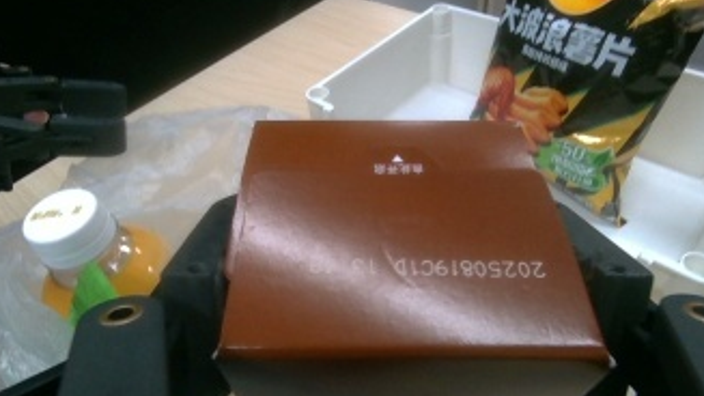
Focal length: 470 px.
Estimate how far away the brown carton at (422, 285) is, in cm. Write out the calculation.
True span ≈ 5.3 cm
Edge pixels: (227, 285), (584, 285)
Apparent span = 584 - 227 = 357 px
Depth = focal length * true span / apparent span = 470 * 5.3 / 357 = 7.0 cm
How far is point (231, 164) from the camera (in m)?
0.302
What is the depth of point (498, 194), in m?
0.082
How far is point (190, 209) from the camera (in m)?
0.281
